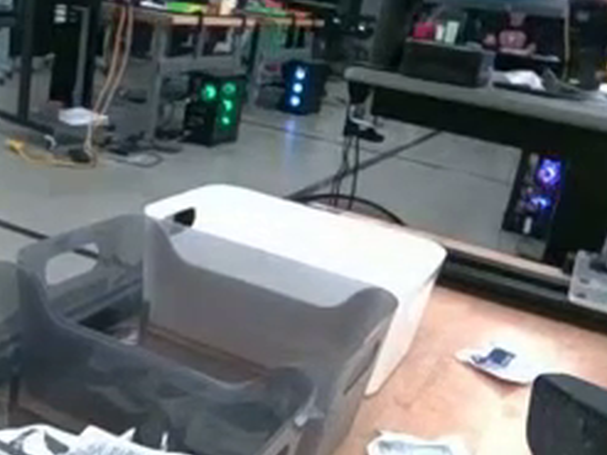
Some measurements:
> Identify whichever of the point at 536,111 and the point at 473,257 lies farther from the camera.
point at 536,111
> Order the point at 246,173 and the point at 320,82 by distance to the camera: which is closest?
point at 246,173
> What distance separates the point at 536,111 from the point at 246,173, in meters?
2.97
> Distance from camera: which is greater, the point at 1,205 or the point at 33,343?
point at 1,205
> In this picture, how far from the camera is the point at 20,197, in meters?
3.06
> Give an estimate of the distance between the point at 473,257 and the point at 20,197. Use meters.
2.59
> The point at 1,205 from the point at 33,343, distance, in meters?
2.72
